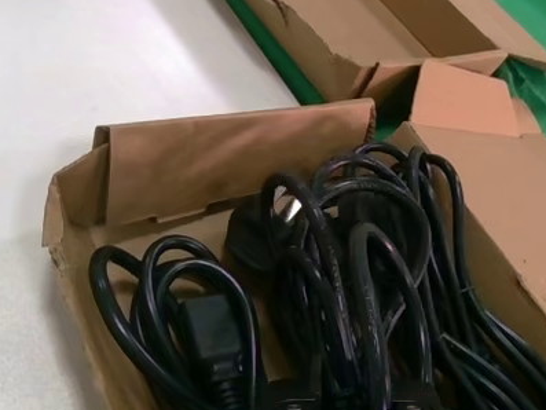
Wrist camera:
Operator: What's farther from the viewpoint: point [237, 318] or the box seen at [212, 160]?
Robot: the box seen at [212, 160]
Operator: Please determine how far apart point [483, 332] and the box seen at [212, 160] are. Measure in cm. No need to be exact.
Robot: approximately 16 cm
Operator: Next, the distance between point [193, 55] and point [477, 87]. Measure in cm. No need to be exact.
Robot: approximately 22 cm
